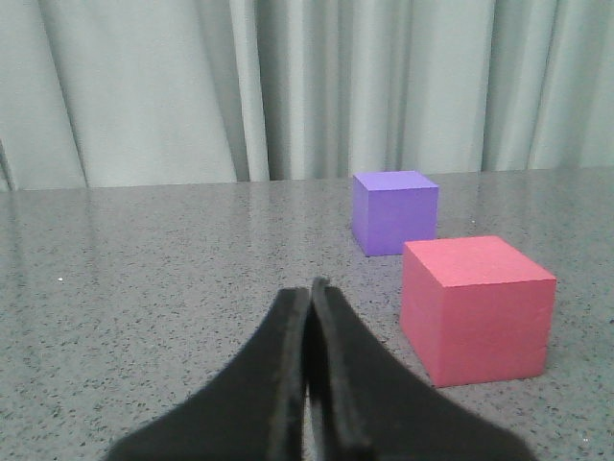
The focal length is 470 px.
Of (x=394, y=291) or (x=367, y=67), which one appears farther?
(x=367, y=67)

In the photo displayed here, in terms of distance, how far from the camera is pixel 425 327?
0.847ft

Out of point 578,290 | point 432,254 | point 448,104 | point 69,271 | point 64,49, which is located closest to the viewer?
point 432,254

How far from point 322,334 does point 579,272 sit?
1.143 feet

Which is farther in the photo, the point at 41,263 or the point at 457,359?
the point at 41,263

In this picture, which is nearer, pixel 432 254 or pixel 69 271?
pixel 432 254

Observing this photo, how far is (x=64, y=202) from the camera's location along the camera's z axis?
1.895 feet

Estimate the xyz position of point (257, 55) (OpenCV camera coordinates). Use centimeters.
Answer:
(-6.5, -19.8, 60.7)

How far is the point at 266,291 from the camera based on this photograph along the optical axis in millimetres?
350

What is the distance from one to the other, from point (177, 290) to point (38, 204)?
0.321m

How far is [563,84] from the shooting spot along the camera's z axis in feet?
2.172

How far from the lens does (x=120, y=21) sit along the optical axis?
57.6cm

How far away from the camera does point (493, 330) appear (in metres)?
0.241

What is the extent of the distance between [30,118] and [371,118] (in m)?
0.438

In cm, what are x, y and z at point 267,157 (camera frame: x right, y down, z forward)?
(-5.6, -7.1, 65.2)

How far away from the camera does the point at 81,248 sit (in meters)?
0.439

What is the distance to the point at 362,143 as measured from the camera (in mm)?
659

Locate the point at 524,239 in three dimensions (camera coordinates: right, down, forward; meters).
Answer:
(0.200, 0.028, 0.438)

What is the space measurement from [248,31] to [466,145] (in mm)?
336

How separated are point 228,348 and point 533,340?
169 millimetres

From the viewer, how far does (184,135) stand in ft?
2.051

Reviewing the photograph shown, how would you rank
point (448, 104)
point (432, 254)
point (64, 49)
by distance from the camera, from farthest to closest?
point (448, 104)
point (64, 49)
point (432, 254)

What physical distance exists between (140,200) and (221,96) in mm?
172
